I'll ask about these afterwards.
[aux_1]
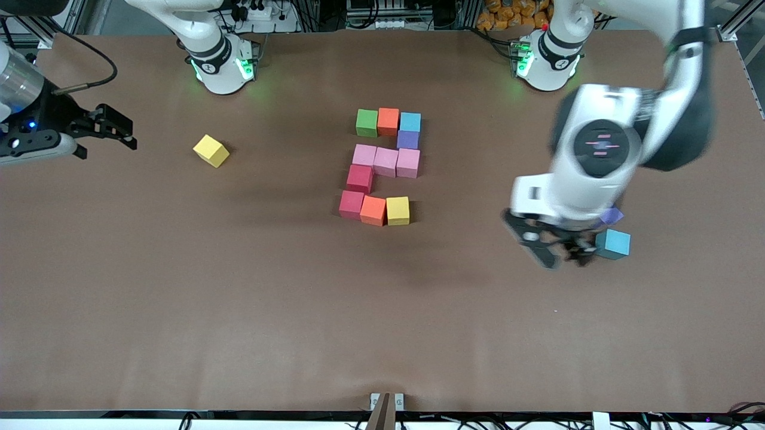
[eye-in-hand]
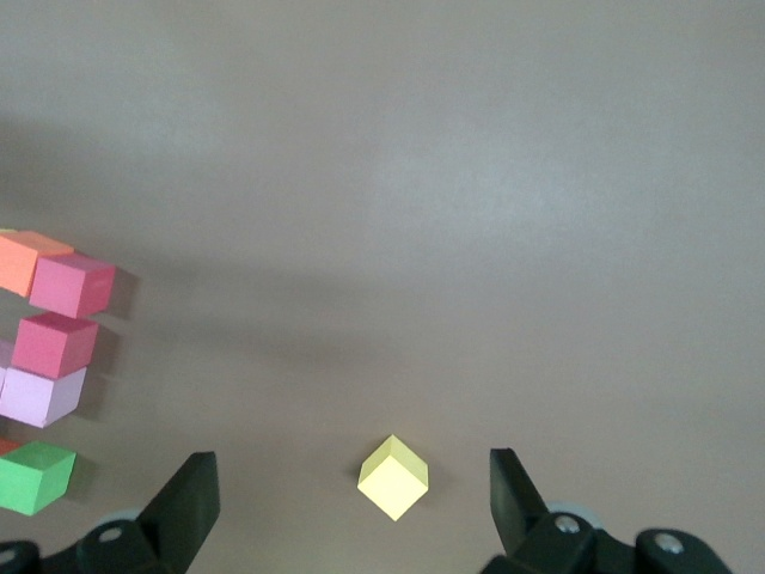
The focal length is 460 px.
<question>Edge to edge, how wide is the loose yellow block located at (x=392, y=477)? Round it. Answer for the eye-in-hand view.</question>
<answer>about 8 cm</answer>
